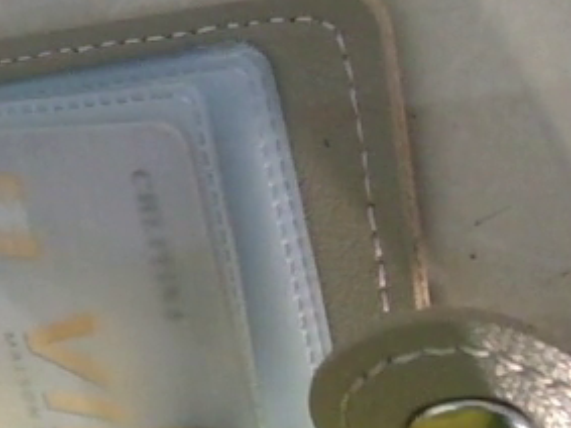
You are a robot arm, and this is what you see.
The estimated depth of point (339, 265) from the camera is 8.3 centimeters.
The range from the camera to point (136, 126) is 8.2 centimeters.
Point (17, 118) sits 8.7 centimeters from the camera.
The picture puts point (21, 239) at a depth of 9.3 centimeters.
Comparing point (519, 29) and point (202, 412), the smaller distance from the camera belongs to point (519, 29).
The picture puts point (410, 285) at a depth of 8.2 centimeters.
